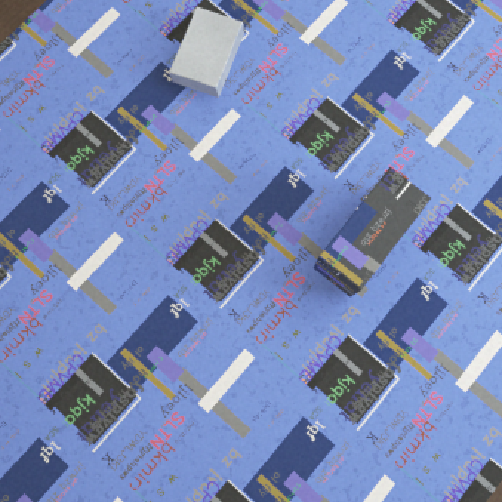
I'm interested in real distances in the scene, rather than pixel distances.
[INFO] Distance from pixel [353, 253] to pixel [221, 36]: 24 centimeters
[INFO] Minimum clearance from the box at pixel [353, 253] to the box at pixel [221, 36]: 17 centimeters
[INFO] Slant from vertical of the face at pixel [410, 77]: 90 degrees
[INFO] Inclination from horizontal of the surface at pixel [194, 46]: 0 degrees
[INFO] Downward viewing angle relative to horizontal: 81 degrees
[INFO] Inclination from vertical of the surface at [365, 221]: 90 degrees
